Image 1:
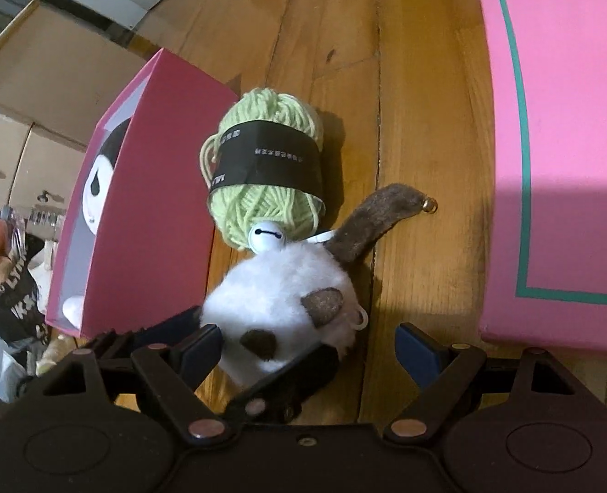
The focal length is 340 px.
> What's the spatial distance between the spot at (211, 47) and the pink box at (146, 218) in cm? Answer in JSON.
{"answer_cm": 41}
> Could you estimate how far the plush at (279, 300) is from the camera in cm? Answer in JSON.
{"answer_cm": 15}
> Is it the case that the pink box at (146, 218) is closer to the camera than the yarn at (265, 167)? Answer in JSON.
{"answer": false}
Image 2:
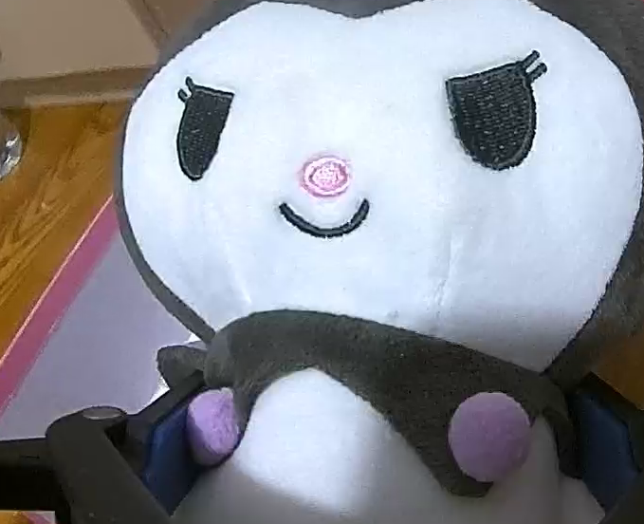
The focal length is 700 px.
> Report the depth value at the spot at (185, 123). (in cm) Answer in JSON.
{"answer_cm": 13}
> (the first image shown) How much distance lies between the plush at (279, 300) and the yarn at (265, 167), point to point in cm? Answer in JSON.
{"answer_cm": 8}
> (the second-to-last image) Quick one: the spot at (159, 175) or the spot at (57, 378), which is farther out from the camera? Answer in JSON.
{"answer": "spot at (159, 175)"}
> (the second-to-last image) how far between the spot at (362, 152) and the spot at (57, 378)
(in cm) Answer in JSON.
{"answer_cm": 22}
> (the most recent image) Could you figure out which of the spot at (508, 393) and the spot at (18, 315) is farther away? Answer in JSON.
{"answer": "spot at (18, 315)"}
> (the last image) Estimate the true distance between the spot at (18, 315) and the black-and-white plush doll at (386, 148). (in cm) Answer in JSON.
{"answer_cm": 45}
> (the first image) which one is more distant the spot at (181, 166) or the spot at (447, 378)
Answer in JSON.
{"answer": "spot at (181, 166)"}
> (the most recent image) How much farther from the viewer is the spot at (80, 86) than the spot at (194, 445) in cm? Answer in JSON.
{"answer_cm": 47}
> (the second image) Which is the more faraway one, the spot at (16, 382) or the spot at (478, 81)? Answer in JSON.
{"answer": "spot at (16, 382)"}
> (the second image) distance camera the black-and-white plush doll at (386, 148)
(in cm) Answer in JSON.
{"answer_cm": 11}
